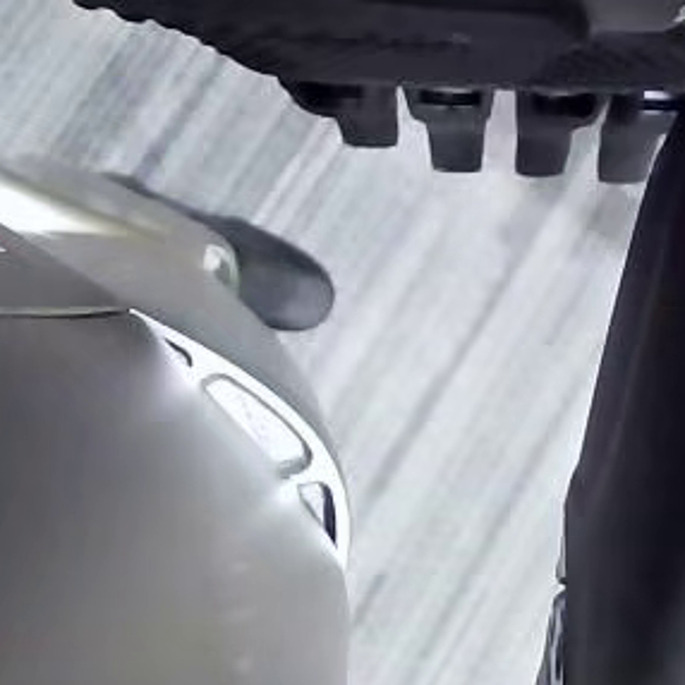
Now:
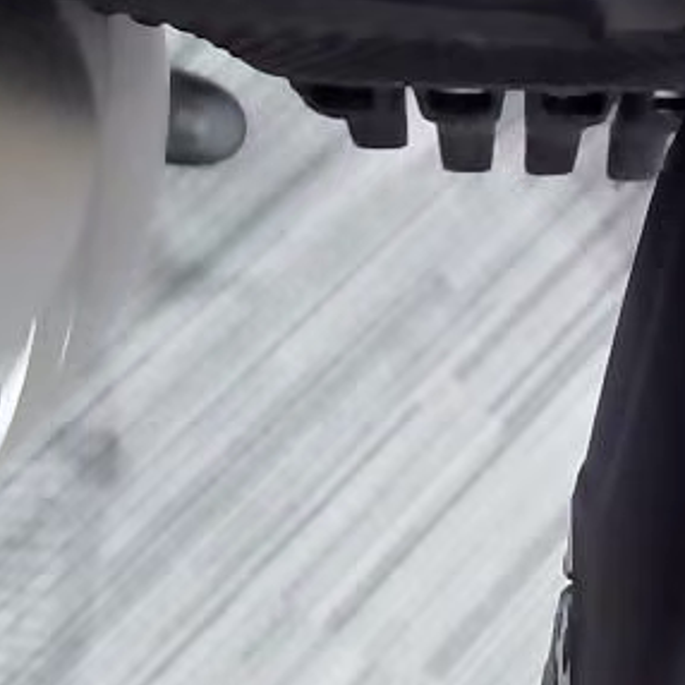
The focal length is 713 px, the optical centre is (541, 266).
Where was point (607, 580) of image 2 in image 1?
on the gripper
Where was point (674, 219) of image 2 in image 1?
on the gripper
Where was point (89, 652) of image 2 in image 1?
out of view
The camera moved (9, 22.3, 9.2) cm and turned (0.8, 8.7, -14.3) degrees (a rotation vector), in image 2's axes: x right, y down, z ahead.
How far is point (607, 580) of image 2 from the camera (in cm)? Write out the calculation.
Same point in image 1: it moves with the camera, so can't triangulate
Depth ≈ 7.2 cm
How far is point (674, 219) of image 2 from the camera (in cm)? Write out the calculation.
Same point in image 1: it moves with the camera, so can't triangulate
Depth ≈ 6.4 cm
